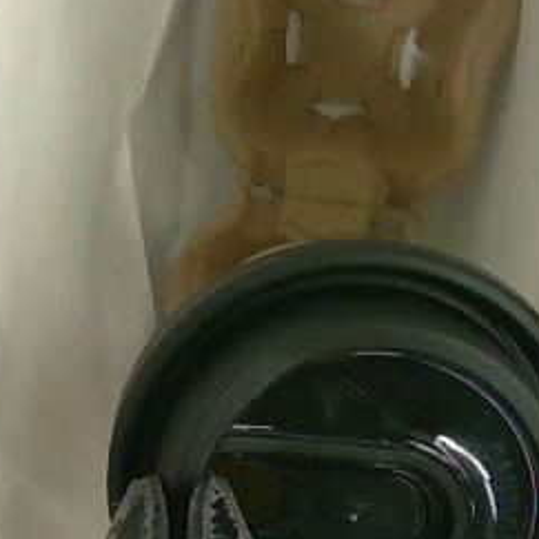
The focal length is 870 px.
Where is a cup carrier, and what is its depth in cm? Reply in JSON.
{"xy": [356, 27], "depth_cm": 33.7}
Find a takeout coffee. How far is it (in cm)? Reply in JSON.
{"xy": [356, 497], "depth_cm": 14.9}
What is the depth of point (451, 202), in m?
0.348
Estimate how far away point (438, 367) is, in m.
0.140
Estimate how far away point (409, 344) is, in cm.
13.8
